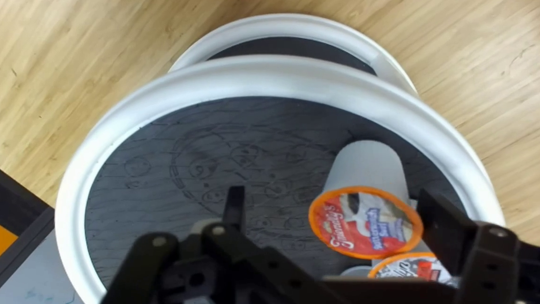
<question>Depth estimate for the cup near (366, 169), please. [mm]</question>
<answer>157 mm</answer>
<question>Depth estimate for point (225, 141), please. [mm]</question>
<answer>193 mm</answer>
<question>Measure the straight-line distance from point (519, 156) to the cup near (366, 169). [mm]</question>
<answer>305 mm</answer>
